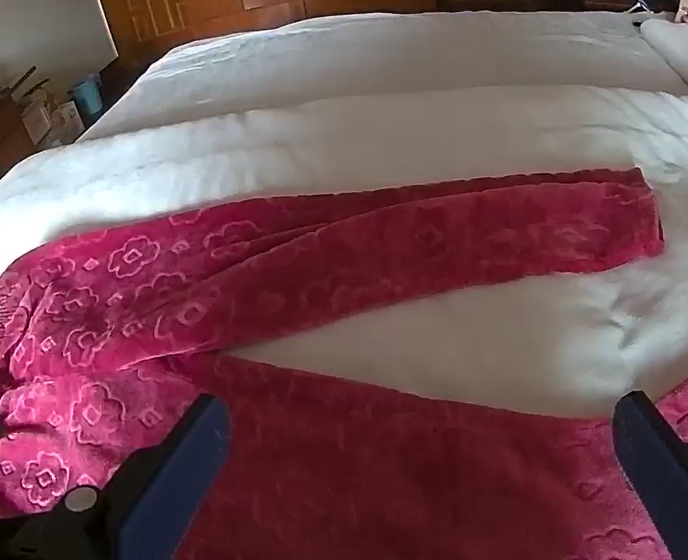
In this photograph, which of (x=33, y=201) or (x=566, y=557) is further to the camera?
(x=33, y=201)

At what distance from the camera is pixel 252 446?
408 millimetres

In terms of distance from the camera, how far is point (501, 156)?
58.4 centimetres

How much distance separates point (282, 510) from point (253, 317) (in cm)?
19.0

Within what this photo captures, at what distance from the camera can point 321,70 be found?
1237 millimetres

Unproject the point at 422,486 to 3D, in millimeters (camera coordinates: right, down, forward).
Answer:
(58, 167, 358)

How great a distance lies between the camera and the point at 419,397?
1.330ft

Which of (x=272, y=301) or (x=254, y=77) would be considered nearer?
(x=272, y=301)

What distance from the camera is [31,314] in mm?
592

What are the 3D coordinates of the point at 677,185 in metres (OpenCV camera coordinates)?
(0.419, -0.121, 0.493)

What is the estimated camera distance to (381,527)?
1.125 feet

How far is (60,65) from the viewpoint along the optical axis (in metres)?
2.824

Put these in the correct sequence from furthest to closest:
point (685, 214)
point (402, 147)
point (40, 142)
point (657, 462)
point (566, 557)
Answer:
point (40, 142)
point (402, 147)
point (685, 214)
point (566, 557)
point (657, 462)

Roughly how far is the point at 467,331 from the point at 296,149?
37.3 cm

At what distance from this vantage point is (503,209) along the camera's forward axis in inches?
19.51

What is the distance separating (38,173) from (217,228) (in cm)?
54.6

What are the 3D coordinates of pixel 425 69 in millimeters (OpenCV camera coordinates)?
(197, -546, 1146)

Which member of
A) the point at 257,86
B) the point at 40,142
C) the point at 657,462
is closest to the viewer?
the point at 657,462

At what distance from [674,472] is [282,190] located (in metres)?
0.585

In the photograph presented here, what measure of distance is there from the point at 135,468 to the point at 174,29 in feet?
12.305

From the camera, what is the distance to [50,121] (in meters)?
2.359

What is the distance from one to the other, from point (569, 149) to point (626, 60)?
0.806 metres
